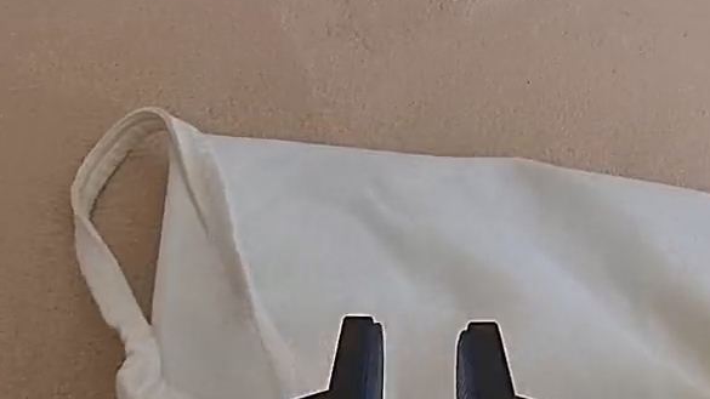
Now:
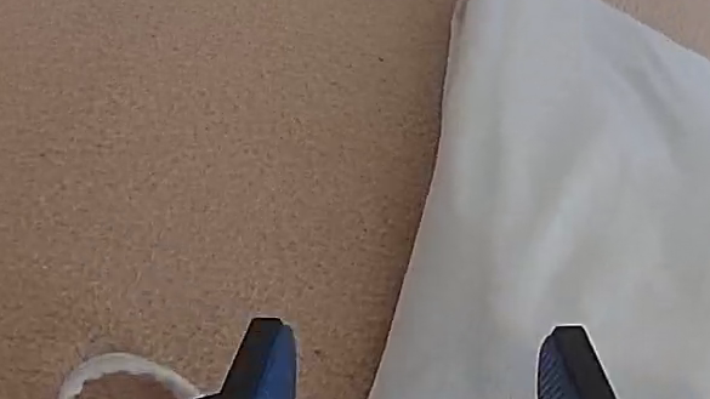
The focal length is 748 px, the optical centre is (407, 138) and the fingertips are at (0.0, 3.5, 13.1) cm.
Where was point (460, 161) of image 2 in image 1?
[179, 351]
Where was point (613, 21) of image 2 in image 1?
[334, 160]
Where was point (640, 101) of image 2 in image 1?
[369, 235]
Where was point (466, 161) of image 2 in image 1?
[185, 350]
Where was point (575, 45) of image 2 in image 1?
[283, 200]
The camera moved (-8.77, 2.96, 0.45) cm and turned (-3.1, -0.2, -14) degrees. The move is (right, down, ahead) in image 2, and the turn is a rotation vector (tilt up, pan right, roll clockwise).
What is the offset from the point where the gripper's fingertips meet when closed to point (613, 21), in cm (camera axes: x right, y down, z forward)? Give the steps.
In image 1: (334, 160)
Lens distortion: small
Without the rotation = (334, 160) rotated by (3.1, 0.2, 14) degrees = (338, 102)
Parallax in x = 338 − 613 = -275 px
Pixels from centre = 338 − 407 = -69 px
Depth = (focal length × move right − pixels from centre × move ahead) ÷ parallax = (748 × (-8.77) − (-69) × 0.45) ÷ (-275) = (-6559.96 − (-31.05)) ÷ (-275) = -6528.91 ÷ (-275) = 23.7 cm
Right of the camera ≈ 6.8 cm
Down from the camera ≈ -3.9 cm
From the fingertips = (right, down, depth) − fingertips = (6.8, -3.9, 23.7) − (0.0, 3.5, 13.1) = (6.8, -7.4, 10.6) cm
If I closed now, would that point be between the fingertips? no
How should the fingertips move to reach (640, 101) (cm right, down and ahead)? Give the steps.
In image 1: (369, 235)
Lens distortion: small
Without the rotation = (369, 235) rotated by (3.1, 0.2, 14) degrees = (354, 183)
Parallax in x = 354 − 640 = -286 px
Pixels from centre = 354 − 407 = -53 px
Depth = (focal length × move right − pixels from centre × move ahead) ÷ parallax = (748 × (-8.77) − (-53) × 0.45) ÷ (-286) = (-6559.96 − (-23.85)) ÷ (-286) = -6536.11 ÷ (-286) = 22.9 cm
Right of the camera ≈ 7.4 cm
Down from the camera ≈ -1.2 cm
From the fingertips = (right, down, depth) − fingertips = (7.4, -1.2, 22.9) − (0.0, 3.5, 13.1) = (7.4, -4.7, 9.8) cm
If I closed now, would that point be between the fingertips? no
